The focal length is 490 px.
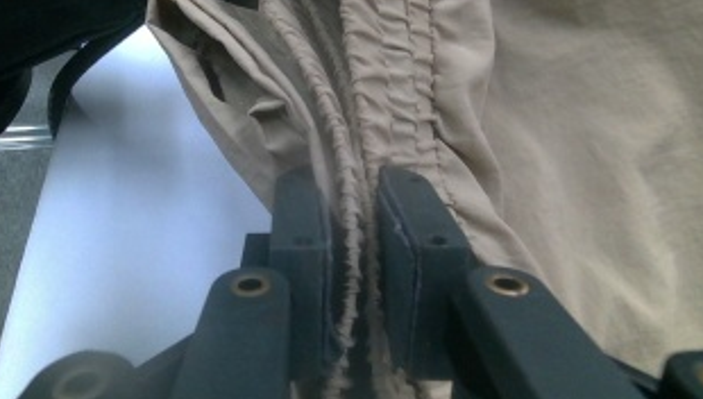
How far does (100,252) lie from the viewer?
0.748ft

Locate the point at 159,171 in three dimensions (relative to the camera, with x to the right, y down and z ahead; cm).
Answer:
(-10.9, -1.6, 27.1)

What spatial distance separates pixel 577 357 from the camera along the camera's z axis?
6.0cm

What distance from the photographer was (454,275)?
3.05 inches

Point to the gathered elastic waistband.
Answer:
(388, 44)

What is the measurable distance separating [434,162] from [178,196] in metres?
0.17

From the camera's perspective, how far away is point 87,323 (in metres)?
0.20

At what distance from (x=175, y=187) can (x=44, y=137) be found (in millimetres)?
1145

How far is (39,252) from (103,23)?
118 millimetres

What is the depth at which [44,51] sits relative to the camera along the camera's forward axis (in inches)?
9.46

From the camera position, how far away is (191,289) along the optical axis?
0.23 meters

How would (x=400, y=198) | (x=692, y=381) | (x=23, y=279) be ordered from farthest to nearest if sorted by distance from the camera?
(x=23, y=279) > (x=400, y=198) > (x=692, y=381)

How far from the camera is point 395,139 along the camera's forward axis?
0.12 metres

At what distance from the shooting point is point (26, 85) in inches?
10.88

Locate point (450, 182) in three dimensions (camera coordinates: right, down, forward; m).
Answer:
(0.025, -0.005, 0.131)

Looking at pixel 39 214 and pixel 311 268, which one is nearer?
pixel 311 268

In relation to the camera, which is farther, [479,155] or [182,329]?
[182,329]

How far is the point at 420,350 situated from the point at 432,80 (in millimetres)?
84
